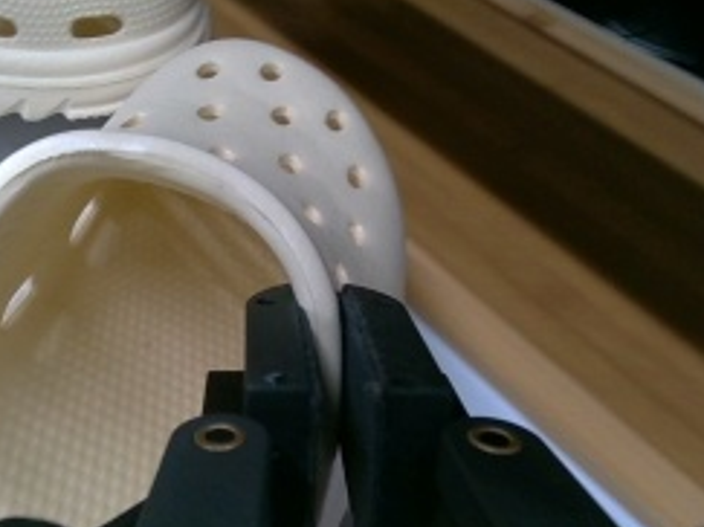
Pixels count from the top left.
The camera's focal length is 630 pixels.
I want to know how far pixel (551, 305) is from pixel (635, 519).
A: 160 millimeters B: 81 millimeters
B: 81 millimeters
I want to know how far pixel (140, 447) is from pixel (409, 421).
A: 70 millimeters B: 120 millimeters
B: 120 millimeters
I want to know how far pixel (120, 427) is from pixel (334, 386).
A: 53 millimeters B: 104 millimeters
B: 104 millimeters
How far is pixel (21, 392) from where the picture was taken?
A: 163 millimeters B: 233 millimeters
A: 163 millimeters
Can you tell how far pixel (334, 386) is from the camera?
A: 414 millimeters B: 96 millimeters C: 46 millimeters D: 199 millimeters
B: 96 millimeters
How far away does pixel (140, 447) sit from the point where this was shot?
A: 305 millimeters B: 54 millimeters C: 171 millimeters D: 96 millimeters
C: 171 millimeters
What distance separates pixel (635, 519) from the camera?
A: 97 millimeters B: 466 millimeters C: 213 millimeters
C: 213 millimeters
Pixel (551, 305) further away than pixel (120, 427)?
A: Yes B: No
A: Yes
